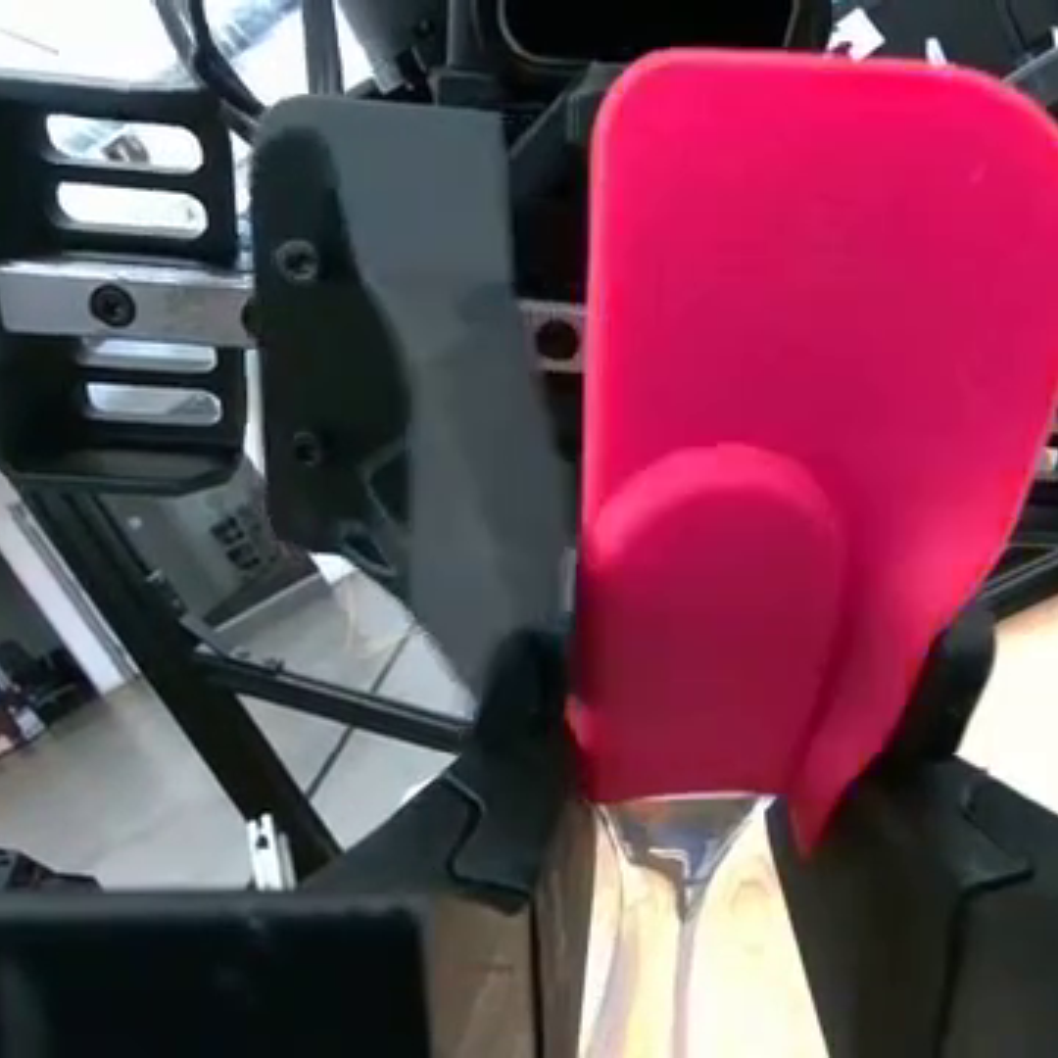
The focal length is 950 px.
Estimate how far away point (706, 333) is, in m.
0.063
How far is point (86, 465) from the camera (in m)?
0.153
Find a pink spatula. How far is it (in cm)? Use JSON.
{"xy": [827, 383], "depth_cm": 6.5}
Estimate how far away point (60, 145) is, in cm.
13.3
